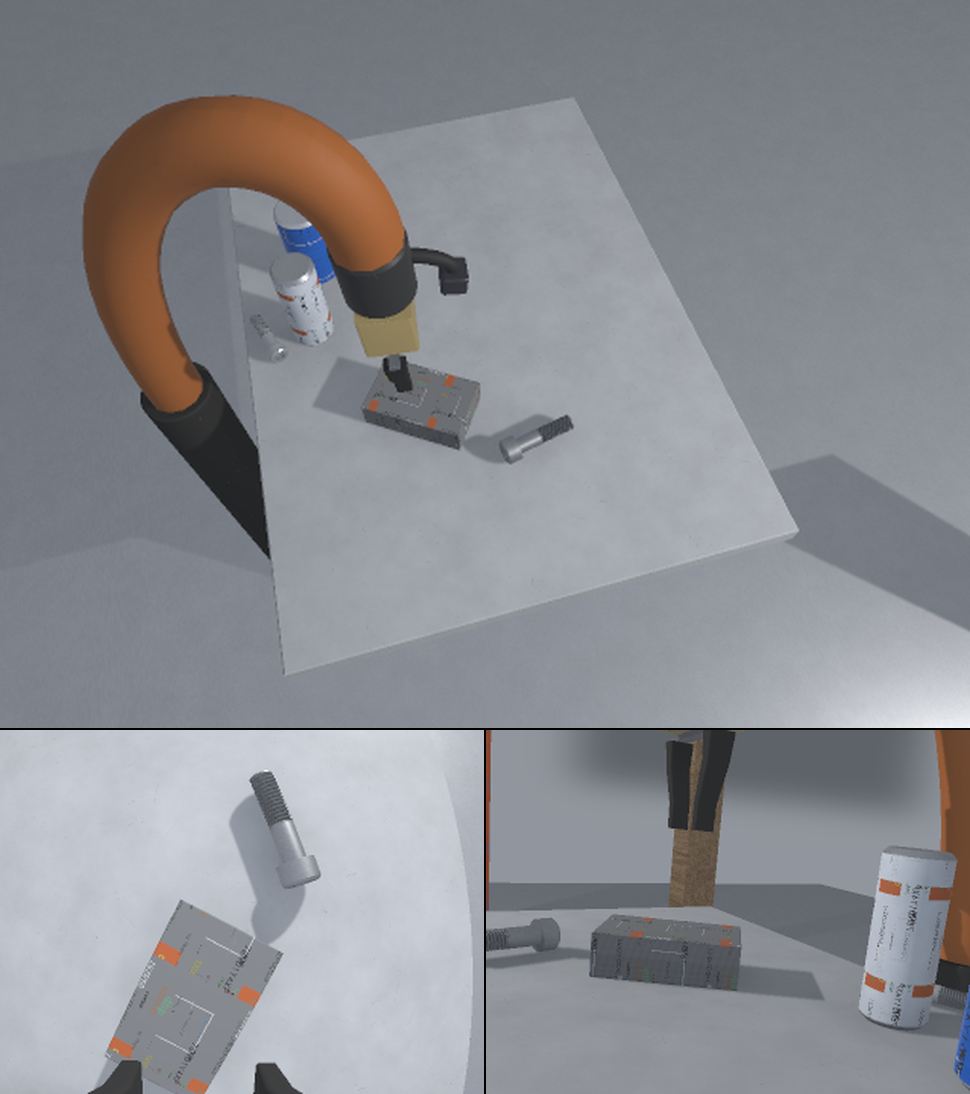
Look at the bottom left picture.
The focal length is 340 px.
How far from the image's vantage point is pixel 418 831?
28.3 cm

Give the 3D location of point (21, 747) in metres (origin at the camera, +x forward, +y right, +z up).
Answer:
(0.264, -0.206, 0.176)

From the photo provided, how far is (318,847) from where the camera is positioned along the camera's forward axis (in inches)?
10.80

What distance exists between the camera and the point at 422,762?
0.290 meters

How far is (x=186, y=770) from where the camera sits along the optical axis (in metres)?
0.272

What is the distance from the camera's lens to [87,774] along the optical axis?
10.47 inches

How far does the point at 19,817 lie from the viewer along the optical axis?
0.259 metres

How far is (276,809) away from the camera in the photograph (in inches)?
9.81

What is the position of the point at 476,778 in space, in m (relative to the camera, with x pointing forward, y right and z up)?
(1.062, 0.912, 0.554)

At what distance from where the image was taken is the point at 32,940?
0.252 metres

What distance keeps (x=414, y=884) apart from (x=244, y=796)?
0.535 feet

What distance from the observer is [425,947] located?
0.276 m

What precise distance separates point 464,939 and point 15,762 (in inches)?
18.01

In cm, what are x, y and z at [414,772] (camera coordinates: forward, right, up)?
(28.8, 16.7, 14.0)

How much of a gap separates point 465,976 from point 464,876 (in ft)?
0.306
